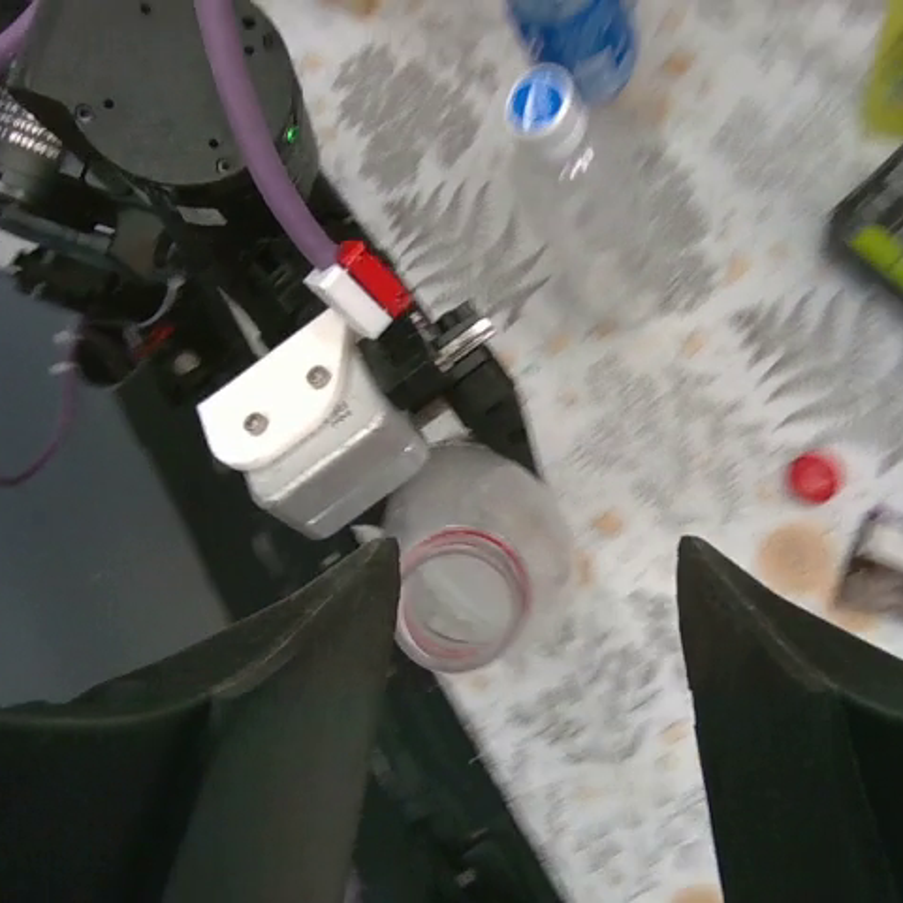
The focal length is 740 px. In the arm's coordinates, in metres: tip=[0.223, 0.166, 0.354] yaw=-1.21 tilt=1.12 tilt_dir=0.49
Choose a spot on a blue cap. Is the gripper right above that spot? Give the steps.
Blue cap: pixel (540, 95)
Where the gripper would land: (678, 607)
Gap right in the picture ≈ -0.032 m
Gap up in the picture ≈ 0.205 m
Picture right, in the arm's axes = (cos(yaw), sin(yaw)) = (cos(-1.21), sin(-1.21)) = (0.353, -0.936)
Picture up, in the arm's axes = (-sin(yaw), cos(yaw)) = (0.936, 0.353)
Move = gap right * picture right + gap up * picture up = -0.032 * (0.353, -0.936) + 0.205 * (0.936, 0.353) = (0.181, 0.102) m
New position = tip + move = (0.223, 0.166) + (0.181, 0.102) = (0.404, 0.268) m
Length of the move = sqrt(0.181^2 + 0.102^2) = 0.208 m
Lined up (within 0.02 m)? 0.208 >= 0.02, so no
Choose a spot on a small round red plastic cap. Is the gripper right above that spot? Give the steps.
Small round red plastic cap: pixel (813, 478)
Where the gripper would land: (678, 607)
Gap right in the picture ≈ 0.084 m
Gap up in the picture ≈ 0.076 m
Picture right, in the arm's axes = (cos(yaw), sin(yaw)) = (cos(-1.21), sin(-1.21)) = (0.353, -0.936)
Picture up, in the arm's axes = (-sin(yaw), cos(yaw)) = (0.936, 0.353)
Move = gap right * picture right + gap up * picture up = 0.084 * (0.353, -0.936) + 0.076 * (0.936, 0.353) = (0.101, -0.052) m
New position = tip + move = (0.223, 0.166) + (0.101, -0.052) = (0.324, 0.114) m
Length of the move = sqrt(0.101^2 + (-0.052)^2) = 0.114 m
Lined up (within 0.02 m)? 0.114 >= 0.02, so no
